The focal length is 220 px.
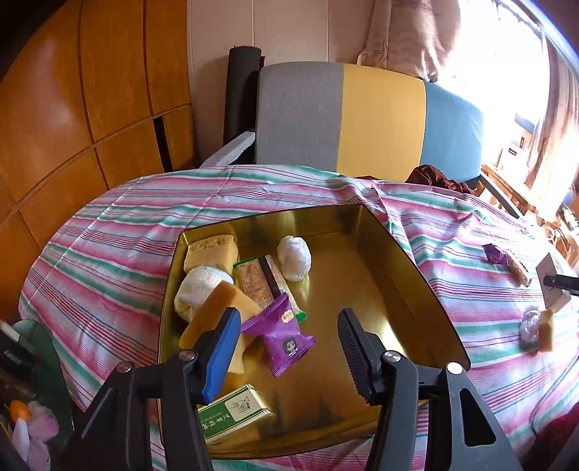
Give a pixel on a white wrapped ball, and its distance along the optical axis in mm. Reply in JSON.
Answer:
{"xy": [295, 257], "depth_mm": 277}

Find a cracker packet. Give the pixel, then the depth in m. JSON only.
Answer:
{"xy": [266, 283], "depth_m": 0.259}

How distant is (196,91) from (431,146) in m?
1.321

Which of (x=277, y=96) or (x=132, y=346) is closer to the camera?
(x=132, y=346)

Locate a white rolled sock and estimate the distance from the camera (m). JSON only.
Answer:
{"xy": [201, 288], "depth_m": 0.227}

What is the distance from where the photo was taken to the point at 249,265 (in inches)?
11.19

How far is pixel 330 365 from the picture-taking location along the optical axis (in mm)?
205

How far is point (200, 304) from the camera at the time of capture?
211 millimetres

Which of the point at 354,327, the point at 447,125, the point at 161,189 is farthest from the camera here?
the point at 447,125

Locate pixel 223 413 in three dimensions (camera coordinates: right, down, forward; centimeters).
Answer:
(-5.2, 12.9, 14.1)

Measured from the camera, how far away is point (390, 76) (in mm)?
655

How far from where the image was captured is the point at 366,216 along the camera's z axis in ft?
1.034

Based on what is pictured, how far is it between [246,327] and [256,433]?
0.347ft

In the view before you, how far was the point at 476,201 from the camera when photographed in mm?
429

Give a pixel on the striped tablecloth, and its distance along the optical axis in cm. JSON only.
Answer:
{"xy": [109, 246], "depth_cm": 34.4}

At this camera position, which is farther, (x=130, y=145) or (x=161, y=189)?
(x=130, y=145)

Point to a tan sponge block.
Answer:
[217,315]

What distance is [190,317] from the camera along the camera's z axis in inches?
8.36

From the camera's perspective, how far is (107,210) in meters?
0.448

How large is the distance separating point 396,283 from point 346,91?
0.866 metres

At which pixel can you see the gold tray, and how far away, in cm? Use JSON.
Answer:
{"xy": [402, 268], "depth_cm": 25.3}

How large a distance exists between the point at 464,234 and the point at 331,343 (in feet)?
1.225

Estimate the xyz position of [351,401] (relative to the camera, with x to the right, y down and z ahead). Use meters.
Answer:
(0.061, 0.143, 0.175)
